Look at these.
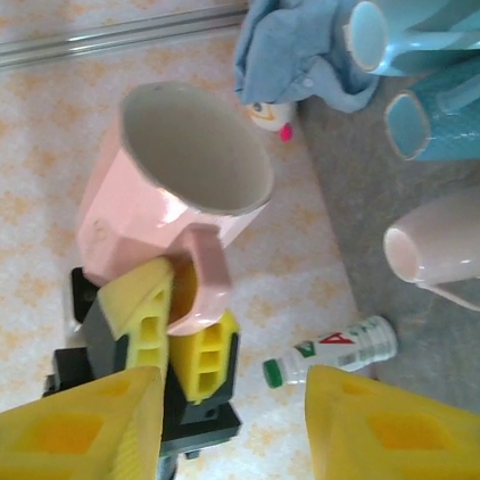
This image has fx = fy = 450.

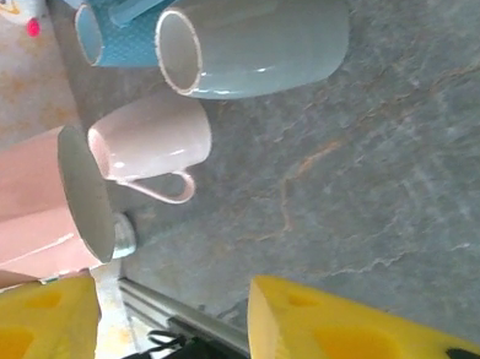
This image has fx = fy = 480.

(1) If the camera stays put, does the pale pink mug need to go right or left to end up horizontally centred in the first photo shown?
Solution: left
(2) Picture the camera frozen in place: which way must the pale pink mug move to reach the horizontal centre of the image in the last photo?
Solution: right
